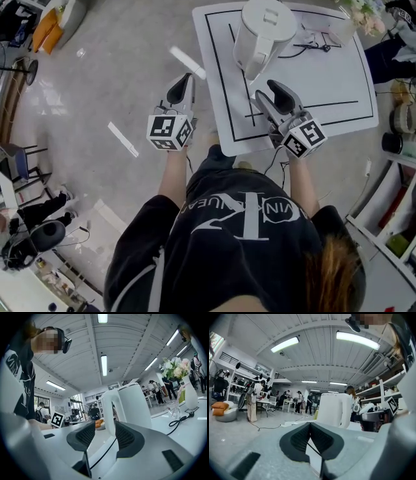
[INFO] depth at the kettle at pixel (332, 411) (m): 0.25
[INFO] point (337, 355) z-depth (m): 1.70
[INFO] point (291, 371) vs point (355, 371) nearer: point (355, 371)
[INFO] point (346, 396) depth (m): 0.20
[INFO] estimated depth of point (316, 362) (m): 2.34
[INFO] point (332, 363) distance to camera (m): 2.22
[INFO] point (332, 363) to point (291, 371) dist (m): 2.77
